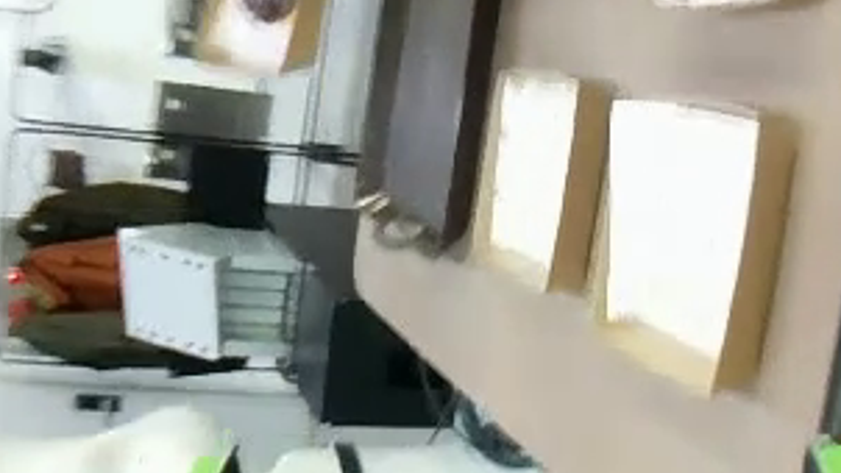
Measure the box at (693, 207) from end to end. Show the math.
True size ≈ 14.7 cm
Endpoints: (673, 376), (706, 105)
Size in pixels = √((706 - 673)² + (376 - 105)²) = 273 px
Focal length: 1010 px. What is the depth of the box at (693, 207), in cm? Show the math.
Distance = focal length · true size / size in pixels = 1010 · 14.7 / 273 = 54.4 cm
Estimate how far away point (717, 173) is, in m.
0.512
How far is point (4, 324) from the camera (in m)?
3.969
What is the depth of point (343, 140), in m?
4.482
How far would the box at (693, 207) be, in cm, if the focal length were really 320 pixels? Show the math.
Distance = focal length · true size / size in pixels = 320 · 14.7 / 273 = 17.2 cm
